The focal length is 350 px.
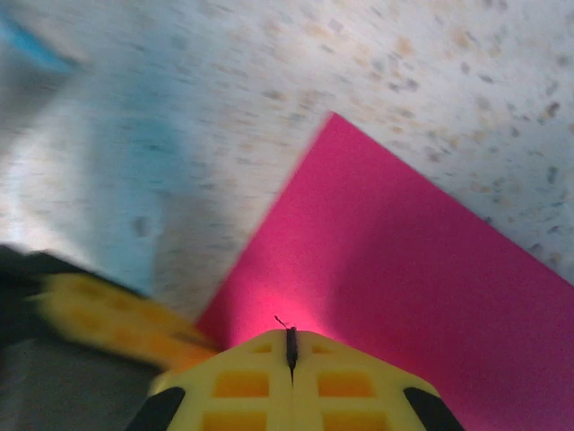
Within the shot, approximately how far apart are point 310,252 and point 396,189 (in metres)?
0.032

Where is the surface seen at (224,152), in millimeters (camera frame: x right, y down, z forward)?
(-21, -23, 119)

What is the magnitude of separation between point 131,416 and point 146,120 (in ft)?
0.328

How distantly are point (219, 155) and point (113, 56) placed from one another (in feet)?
0.216

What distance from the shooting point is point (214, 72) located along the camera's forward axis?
4.58 inches

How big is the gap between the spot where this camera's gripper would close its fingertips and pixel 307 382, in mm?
29

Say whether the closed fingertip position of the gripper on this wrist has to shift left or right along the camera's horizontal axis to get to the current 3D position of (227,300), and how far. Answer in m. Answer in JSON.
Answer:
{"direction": "left", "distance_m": 0.023}

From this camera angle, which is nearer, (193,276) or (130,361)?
(130,361)

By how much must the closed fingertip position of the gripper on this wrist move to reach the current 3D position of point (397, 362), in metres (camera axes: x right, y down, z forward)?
(0.030, 0.006, 0.006)

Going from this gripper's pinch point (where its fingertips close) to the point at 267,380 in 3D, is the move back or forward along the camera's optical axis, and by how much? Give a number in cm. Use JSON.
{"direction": "back", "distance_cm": 2.4}

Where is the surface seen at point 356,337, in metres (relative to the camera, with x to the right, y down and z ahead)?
(0.020, 0.035, 0.104)

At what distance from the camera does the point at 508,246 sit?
0.083 meters

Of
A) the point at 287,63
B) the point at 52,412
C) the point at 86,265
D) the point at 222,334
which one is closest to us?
the point at 52,412

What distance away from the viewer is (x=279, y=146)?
0.108m

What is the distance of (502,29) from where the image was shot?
7.8 centimetres

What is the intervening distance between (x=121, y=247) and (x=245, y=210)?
6.8 cm

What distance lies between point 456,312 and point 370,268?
0.080 ft

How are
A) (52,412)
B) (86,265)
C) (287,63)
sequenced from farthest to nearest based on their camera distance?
(86,265) > (287,63) > (52,412)

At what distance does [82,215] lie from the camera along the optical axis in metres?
0.161

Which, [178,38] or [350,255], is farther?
[178,38]

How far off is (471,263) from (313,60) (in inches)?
2.73

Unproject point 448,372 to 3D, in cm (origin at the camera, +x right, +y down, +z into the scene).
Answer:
(4.3, 4.1, 9.3)

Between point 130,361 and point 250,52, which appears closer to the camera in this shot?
point 130,361

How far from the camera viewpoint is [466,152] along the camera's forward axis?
0.278ft

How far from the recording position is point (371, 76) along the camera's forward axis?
9.3 cm

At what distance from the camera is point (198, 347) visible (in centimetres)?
11.9

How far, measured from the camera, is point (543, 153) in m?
0.077
